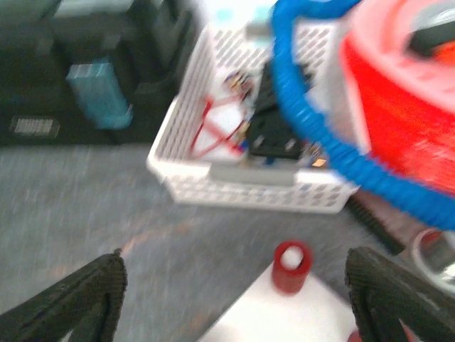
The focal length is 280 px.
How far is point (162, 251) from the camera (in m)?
0.29
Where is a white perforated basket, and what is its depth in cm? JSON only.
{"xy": [223, 50], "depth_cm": 45.4}
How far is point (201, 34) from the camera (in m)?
0.42
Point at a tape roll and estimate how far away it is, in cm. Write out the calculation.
Pixel: (288, 276)
Opposite edges: (273, 265), (310, 269)
Apparent size = sqrt((310 - 273)^2 + (269 - 265)^2) = 37 px
Actual size ≈ 2.8 cm
Distance from the camera = focal length * actual size / apparent size = 280 * 2.8 / 37 = 21.2 cm
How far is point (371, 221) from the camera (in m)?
0.28
